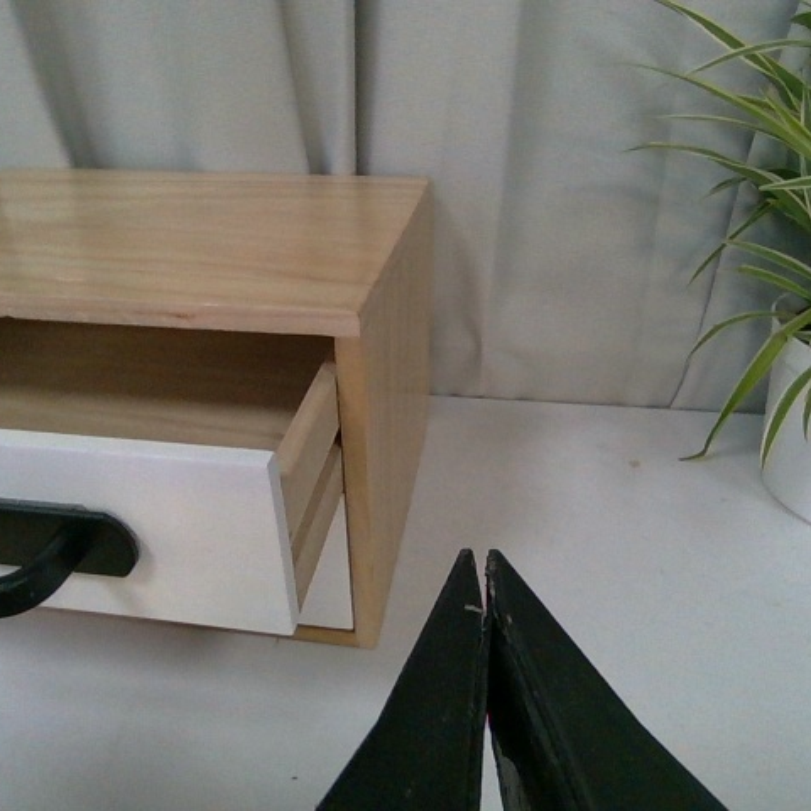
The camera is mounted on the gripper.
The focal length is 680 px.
Input: In this wrist-cam shot, is the drawer at (173, 526) on the left or the right side of the fingers?
Output: left
Input: How far does the drawer at (173, 526) lie from the point of view of this shot? Use centimeters. Digits only.
Output: 22.7
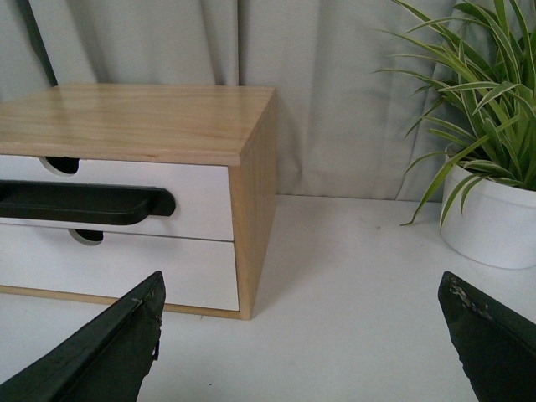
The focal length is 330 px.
Input: In this wrist-cam shot, is the handle at (84, 203) on the left or the right side of the fingers?
Output: left
Input: How far does the handle at (84, 203) lie from the point of view of this shot? Use centimeters. Digits only.
Output: 30.1
